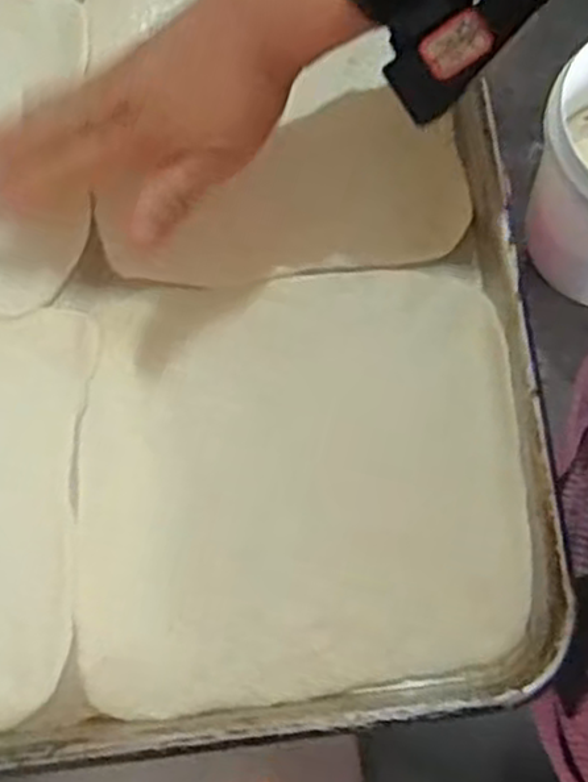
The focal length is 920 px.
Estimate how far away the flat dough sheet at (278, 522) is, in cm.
41.7
